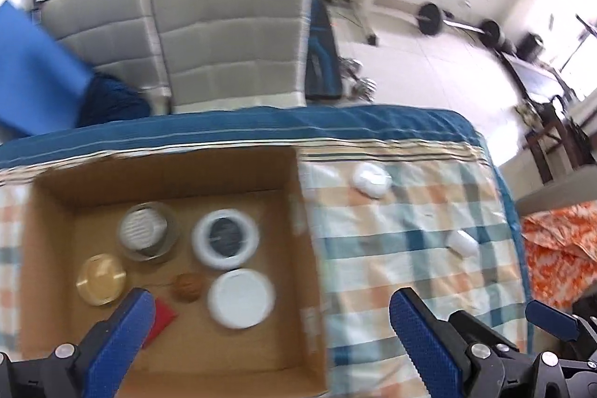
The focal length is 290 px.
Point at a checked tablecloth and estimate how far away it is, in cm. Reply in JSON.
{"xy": [409, 244], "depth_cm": 37.2}
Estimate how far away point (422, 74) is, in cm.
146.5
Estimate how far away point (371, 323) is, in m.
0.334
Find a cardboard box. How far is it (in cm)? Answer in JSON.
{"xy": [311, 262], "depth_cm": 26.3}
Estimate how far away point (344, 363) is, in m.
0.315
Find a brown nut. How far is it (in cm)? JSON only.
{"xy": [187, 288], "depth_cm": 33.1}
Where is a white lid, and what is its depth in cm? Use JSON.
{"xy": [241, 298], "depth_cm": 30.3}
